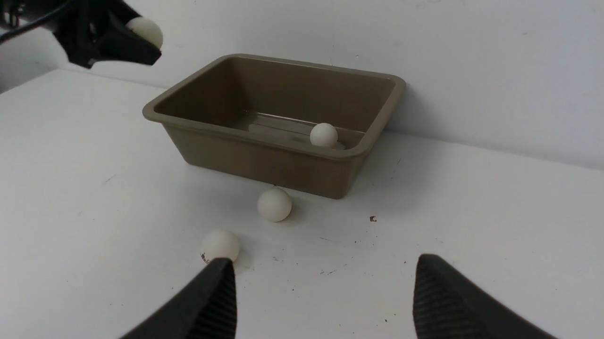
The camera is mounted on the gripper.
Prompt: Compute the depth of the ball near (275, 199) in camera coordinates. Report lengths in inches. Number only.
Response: 19.7

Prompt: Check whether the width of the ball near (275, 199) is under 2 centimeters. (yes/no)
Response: no

